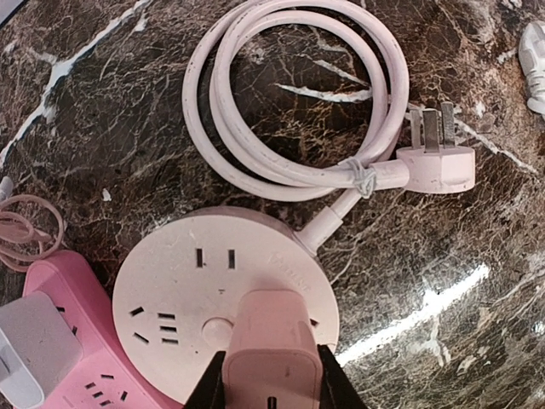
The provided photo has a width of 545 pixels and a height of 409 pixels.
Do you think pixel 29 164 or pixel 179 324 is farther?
pixel 29 164

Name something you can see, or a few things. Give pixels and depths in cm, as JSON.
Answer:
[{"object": "round pink socket", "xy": [170, 282], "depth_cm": 10.9}, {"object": "pale pink plug", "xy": [270, 354], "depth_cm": 6.8}, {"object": "dark marble desk", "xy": [103, 110], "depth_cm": 13.4}]

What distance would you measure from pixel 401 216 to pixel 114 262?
152mm

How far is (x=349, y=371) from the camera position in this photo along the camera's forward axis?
144mm

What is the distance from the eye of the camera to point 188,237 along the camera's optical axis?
107 millimetres

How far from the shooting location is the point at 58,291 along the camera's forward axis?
0.113 meters

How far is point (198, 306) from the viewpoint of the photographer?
11.0cm

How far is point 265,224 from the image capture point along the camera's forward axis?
0.355ft

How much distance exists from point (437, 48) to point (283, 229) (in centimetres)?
13.0

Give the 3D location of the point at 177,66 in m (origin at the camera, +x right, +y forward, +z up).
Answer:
(-0.044, 0.131, 0.069)

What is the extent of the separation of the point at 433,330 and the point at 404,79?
0.137m

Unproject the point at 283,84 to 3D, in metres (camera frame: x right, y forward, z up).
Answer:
(0.008, 0.131, 0.057)

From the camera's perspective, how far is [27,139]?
0.450 ft

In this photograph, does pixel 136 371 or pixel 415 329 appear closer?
pixel 136 371

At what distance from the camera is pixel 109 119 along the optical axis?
13.5 centimetres

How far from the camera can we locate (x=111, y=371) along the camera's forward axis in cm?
11.6

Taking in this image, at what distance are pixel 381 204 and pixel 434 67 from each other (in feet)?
0.267
